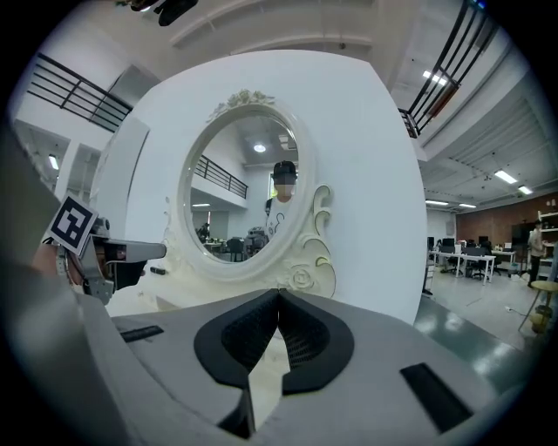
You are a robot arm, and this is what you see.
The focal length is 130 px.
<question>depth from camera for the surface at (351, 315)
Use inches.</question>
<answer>2.3 in.</answer>
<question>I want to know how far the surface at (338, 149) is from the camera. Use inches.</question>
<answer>It's 13.0 in away.</answer>
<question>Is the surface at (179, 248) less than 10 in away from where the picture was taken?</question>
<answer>No</answer>
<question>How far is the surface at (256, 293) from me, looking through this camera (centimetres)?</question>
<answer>The depth is 9.6 cm.</answer>
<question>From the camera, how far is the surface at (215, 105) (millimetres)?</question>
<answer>427 mm from the camera.</answer>
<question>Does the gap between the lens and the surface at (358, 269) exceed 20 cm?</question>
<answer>Yes</answer>
